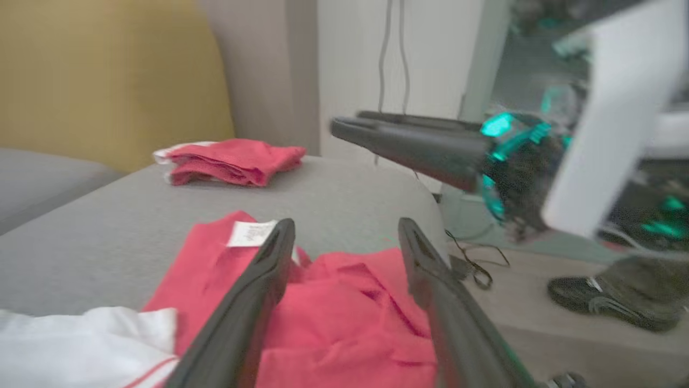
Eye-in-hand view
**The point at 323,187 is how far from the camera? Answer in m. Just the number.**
0.375

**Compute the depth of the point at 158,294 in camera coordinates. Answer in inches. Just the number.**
7.3

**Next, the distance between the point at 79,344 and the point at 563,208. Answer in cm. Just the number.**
26.5

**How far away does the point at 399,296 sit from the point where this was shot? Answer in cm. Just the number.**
17.3

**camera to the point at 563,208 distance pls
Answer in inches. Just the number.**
3.6

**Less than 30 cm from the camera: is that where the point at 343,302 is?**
Yes

